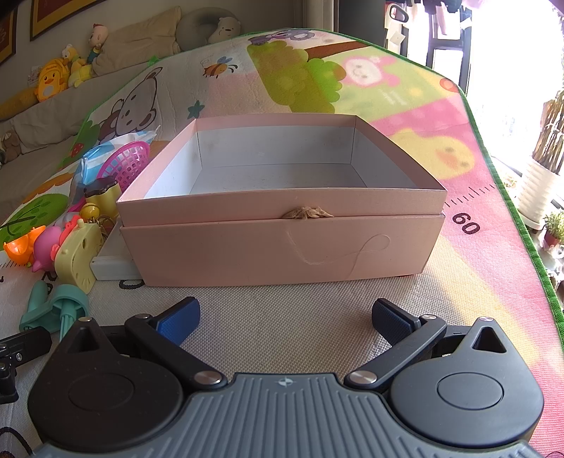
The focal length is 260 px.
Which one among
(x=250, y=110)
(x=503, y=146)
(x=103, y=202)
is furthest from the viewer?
(x=503, y=146)

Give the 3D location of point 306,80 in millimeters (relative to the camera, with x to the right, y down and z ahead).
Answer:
(38, -290, 423)

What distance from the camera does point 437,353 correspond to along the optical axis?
3.13 inches

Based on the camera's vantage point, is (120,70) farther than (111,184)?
Yes

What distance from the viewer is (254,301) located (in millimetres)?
162

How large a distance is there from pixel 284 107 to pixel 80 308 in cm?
43.0

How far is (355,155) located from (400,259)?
179 mm

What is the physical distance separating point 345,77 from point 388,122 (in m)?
0.132

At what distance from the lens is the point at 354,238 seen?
14.9 centimetres

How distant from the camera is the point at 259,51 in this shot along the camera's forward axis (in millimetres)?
459

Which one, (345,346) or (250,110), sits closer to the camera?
(345,346)

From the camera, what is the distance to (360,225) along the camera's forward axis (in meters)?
0.143

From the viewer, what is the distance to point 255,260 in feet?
0.507

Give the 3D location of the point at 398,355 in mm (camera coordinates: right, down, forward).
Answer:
(32, 34, 65)

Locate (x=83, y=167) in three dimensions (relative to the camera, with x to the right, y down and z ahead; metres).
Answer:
(-0.213, -0.074, 0.209)

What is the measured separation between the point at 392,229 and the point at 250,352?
0.108m

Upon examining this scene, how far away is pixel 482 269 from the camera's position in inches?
6.84

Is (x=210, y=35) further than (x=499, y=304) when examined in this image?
Yes

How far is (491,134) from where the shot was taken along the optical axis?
1736 mm

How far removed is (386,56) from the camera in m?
0.408

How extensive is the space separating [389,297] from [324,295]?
1.74 inches

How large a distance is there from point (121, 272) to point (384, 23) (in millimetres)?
1317

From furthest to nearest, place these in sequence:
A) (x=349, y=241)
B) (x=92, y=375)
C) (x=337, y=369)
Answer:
(x=349, y=241)
(x=337, y=369)
(x=92, y=375)
